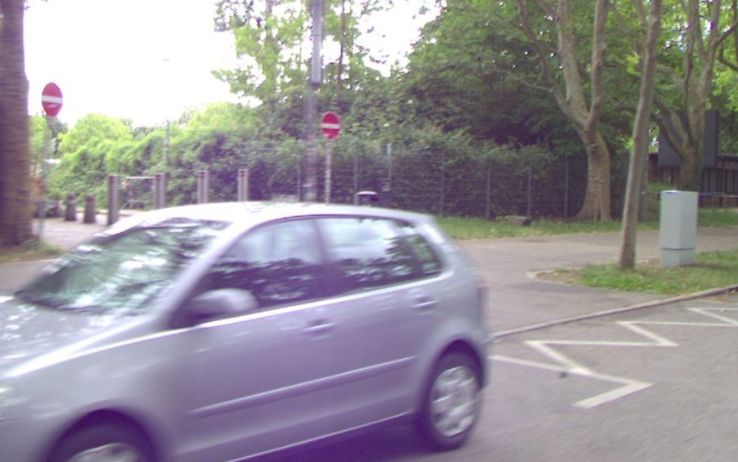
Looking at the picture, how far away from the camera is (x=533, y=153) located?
2949 centimetres

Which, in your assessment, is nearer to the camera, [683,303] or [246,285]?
[246,285]

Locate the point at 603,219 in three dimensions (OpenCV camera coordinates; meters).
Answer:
(7.46, -0.42, 28.76)

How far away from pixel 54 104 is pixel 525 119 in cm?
2495

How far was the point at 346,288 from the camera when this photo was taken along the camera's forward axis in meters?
5.52

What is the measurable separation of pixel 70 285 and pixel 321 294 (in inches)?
75.4

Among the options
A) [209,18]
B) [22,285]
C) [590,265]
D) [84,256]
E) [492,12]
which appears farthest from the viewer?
[209,18]

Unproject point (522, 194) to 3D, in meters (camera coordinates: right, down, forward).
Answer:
(5.03, -1.21, 29.28)

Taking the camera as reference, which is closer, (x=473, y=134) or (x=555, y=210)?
(x=473, y=134)

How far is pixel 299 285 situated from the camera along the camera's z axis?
187 inches

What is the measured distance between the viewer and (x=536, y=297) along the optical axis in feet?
38.3

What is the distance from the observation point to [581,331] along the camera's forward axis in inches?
369

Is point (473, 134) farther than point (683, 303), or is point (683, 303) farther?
point (473, 134)

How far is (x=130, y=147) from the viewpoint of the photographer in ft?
104

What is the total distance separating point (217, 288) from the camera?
5.32 metres

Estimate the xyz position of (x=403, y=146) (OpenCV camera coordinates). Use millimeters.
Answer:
(963, -2416, 25010)

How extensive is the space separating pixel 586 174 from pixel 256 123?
1237 centimetres

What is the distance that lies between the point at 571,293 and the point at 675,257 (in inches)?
230

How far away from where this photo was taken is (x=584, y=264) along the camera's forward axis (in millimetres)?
15958

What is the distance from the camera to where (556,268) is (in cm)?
1564

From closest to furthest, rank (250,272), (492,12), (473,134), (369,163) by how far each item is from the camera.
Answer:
(250,272), (369,163), (492,12), (473,134)

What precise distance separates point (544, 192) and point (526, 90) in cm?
473

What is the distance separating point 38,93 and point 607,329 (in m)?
9.12
